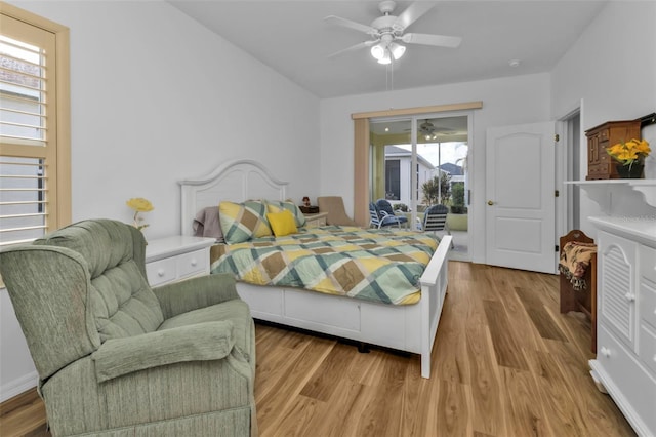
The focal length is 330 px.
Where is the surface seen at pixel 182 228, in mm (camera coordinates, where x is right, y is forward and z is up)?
(-1281, 2912, -86)

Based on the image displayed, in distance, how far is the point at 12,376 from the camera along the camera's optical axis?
5.90 feet

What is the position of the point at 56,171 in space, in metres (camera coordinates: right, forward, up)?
(-1.64, 2.00, 0.28)

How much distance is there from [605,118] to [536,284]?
1865 mm

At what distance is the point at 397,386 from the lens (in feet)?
6.08

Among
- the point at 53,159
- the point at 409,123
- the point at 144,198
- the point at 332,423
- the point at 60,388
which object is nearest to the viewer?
the point at 60,388

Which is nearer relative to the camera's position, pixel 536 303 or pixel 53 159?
pixel 53 159

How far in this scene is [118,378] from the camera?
3.73 ft

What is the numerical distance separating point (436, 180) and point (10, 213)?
487cm

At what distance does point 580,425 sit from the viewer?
1.53m

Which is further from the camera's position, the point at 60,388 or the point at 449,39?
the point at 449,39

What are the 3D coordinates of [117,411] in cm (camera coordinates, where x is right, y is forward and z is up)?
(-73, 114, -67)

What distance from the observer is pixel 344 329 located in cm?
227

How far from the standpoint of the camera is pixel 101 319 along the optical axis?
1223 mm

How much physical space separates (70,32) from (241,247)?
178 cm

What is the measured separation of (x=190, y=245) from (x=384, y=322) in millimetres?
1437

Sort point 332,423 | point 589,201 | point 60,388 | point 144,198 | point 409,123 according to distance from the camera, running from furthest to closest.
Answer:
point 409,123 > point 589,201 > point 144,198 > point 332,423 > point 60,388

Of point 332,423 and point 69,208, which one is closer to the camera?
point 332,423

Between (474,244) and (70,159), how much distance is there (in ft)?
15.5

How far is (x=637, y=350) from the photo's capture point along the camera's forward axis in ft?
4.59

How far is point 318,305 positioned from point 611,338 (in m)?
1.65

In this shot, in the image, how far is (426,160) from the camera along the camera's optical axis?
17.1 ft

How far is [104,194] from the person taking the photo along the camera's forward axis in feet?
7.50
